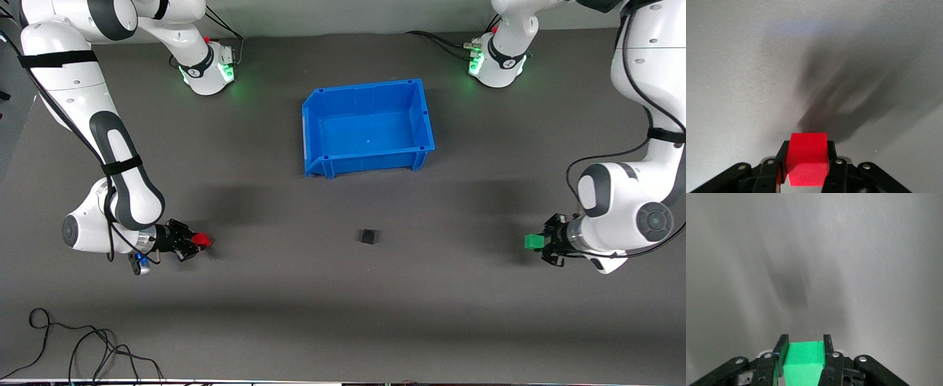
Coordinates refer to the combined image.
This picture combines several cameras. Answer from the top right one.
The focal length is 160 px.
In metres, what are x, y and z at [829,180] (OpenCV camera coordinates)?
(0.008, 0.048, 0.088)

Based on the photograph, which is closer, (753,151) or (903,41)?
(903,41)

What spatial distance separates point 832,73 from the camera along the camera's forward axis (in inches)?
5.11

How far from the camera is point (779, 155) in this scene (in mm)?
130

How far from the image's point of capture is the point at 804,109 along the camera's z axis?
15.2cm

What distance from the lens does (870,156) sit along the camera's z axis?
0.586 ft

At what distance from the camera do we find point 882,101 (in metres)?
0.139

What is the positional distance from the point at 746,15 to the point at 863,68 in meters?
0.097

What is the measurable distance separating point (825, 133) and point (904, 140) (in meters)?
0.084

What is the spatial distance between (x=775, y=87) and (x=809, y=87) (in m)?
0.032

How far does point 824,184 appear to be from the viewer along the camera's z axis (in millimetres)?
85

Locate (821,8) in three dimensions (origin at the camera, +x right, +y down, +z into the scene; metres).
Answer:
(0.004, -0.061, 0.106)

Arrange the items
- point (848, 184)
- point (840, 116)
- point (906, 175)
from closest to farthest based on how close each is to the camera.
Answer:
point (848, 184) → point (840, 116) → point (906, 175)

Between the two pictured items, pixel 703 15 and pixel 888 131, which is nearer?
pixel 703 15

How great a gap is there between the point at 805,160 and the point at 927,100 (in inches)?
4.61

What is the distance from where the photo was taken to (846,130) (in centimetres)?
16.1

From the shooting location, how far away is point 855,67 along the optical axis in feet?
0.412
